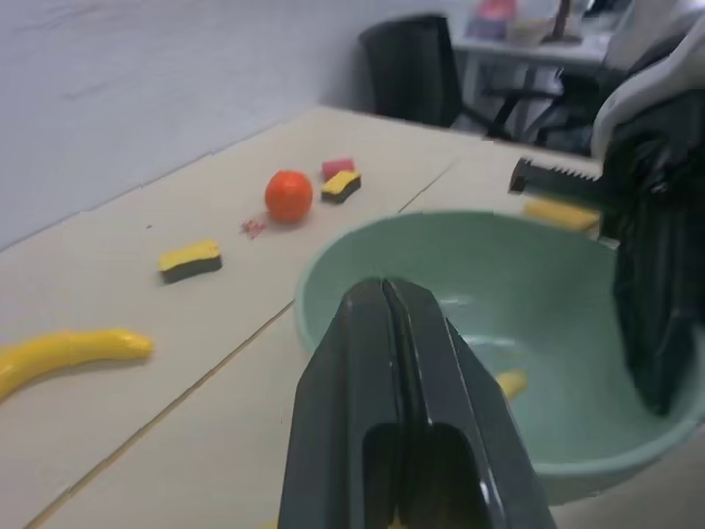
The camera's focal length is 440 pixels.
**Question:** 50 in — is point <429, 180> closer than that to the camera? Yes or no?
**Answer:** Yes

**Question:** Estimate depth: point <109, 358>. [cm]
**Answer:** 35.8 cm

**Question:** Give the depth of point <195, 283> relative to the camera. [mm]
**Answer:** 453 mm

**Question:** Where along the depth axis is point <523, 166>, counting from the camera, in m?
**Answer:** 0.202 m

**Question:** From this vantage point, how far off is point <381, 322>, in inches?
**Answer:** 2.8 in

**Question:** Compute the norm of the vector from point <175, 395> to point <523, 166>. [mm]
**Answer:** 300 mm

